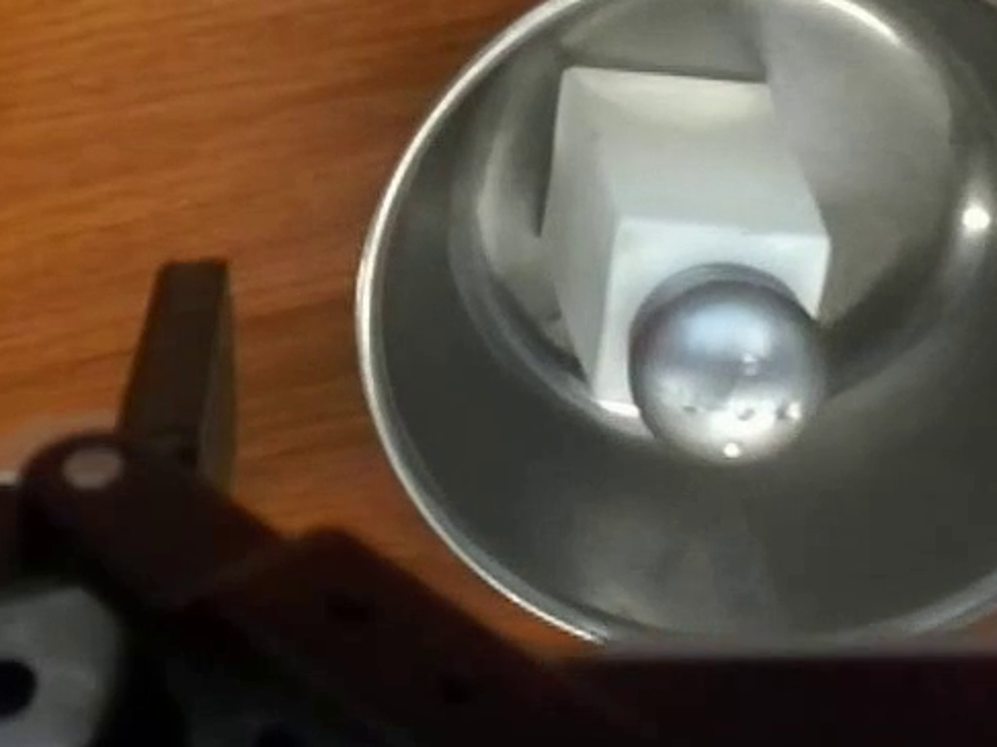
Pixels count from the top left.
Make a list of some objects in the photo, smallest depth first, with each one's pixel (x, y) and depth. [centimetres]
- silver ball: [725, 364], 19.0 cm
- white block: [655, 177], 21.4 cm

